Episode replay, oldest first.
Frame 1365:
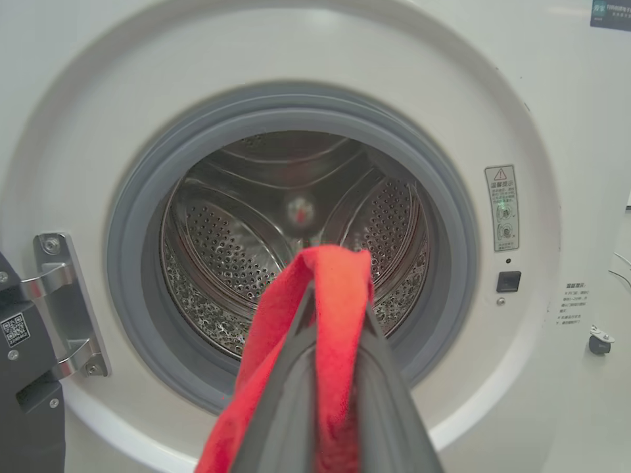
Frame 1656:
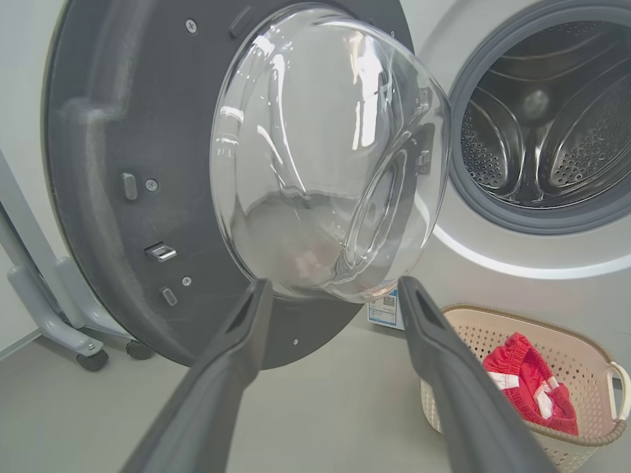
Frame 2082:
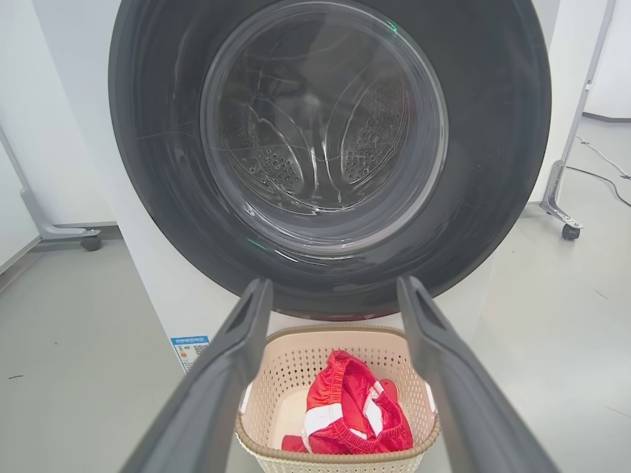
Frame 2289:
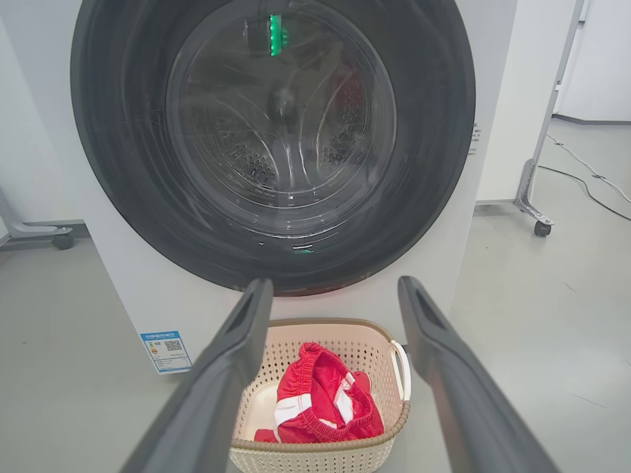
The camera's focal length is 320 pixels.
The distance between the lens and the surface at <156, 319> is 56 centimetres.
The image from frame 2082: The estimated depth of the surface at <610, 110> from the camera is 265 centimetres.
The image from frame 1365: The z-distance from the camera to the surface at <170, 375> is 31 centimetres.
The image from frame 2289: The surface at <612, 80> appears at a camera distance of 260 centimetres.
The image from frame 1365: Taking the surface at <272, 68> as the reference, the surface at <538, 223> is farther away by 5 centimetres.
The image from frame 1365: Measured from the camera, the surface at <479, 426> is 33 centimetres away.
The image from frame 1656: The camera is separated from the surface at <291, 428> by 56 centimetres.
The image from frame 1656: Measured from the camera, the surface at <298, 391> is 63 centimetres away.
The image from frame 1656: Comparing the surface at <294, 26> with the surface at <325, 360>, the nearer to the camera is the surface at <294, 26>.
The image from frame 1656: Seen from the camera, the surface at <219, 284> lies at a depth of 26 centimetres.
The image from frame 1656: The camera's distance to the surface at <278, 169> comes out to 25 centimetres.
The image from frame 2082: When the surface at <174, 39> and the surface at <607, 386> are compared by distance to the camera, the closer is the surface at <174, 39>.
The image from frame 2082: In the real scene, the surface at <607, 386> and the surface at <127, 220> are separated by 87 centimetres, point to point.
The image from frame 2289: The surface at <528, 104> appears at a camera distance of 99 centimetres.
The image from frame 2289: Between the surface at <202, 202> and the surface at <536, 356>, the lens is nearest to the surface at <202, 202>.
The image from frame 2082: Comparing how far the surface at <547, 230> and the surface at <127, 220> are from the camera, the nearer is the surface at <127, 220>.
